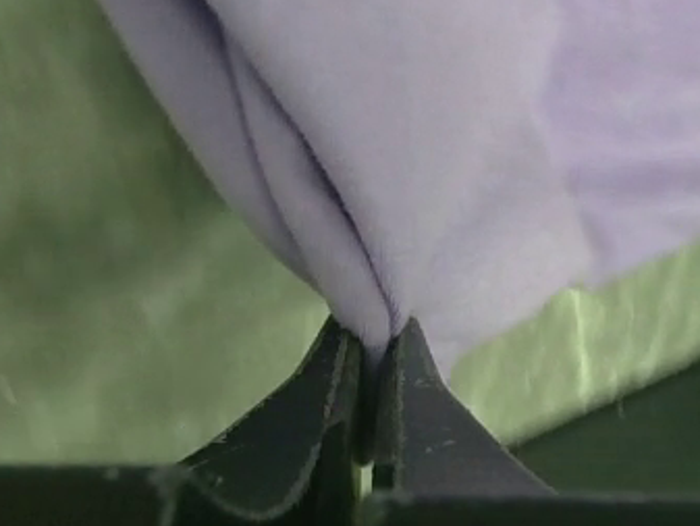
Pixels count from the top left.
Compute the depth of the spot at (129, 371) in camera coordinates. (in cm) about 22.3 cm
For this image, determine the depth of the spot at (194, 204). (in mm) about 218 mm
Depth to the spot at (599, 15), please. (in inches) about 10.1 in
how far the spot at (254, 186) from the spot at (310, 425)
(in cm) about 8.8 cm
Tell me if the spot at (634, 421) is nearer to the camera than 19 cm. no
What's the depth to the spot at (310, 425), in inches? about 3.7 in
